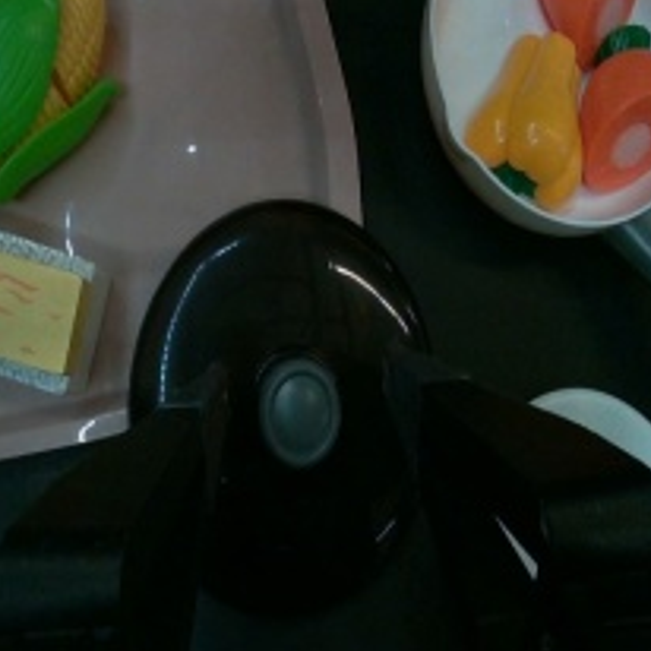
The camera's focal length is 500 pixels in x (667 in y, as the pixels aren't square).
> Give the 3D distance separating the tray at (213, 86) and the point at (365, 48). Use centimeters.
7.6
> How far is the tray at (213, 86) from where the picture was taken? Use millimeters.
216
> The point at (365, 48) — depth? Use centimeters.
23.9
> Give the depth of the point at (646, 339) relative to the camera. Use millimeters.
241
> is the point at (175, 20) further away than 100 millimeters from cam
yes
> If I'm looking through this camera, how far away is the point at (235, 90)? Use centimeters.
21.7
